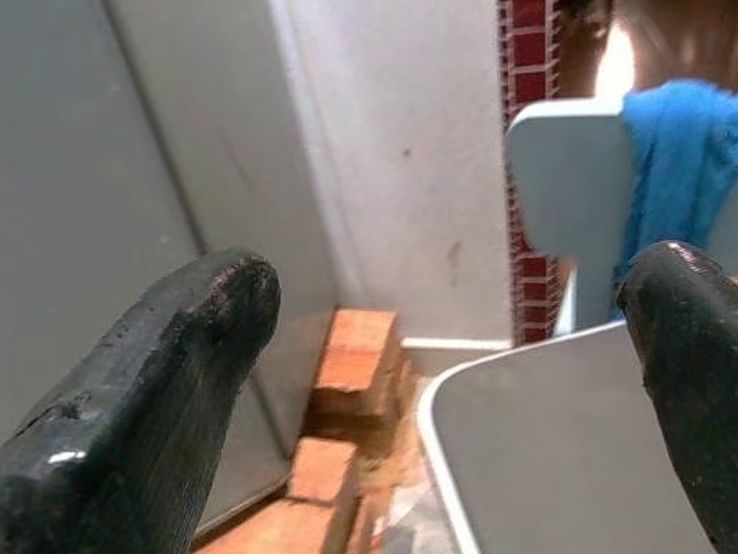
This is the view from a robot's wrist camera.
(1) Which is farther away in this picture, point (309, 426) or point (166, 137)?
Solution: point (309, 426)
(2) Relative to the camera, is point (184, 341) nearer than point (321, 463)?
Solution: yes
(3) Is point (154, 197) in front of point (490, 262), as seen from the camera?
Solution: yes
